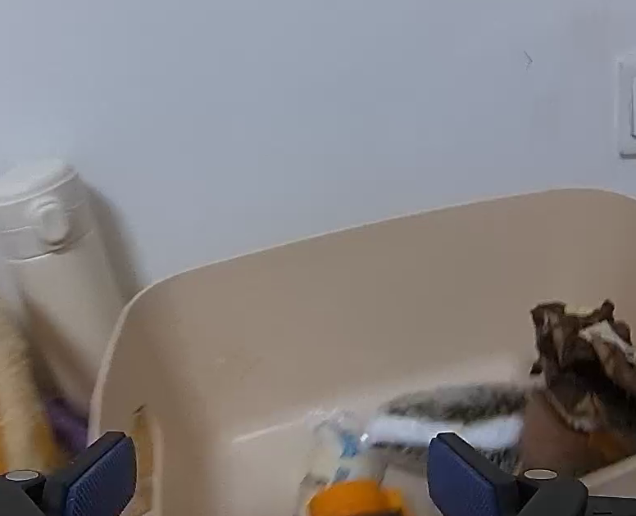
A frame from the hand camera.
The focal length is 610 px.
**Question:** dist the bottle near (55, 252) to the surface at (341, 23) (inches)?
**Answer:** 9.3 in

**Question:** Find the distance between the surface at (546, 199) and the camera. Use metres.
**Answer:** 0.349 m

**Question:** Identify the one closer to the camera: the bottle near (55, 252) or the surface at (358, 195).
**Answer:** the bottle near (55, 252)

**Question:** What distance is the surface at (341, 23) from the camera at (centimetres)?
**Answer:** 39.1 cm

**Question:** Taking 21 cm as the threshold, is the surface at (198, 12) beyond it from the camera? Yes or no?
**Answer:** yes

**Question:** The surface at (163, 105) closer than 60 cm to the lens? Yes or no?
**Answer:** yes

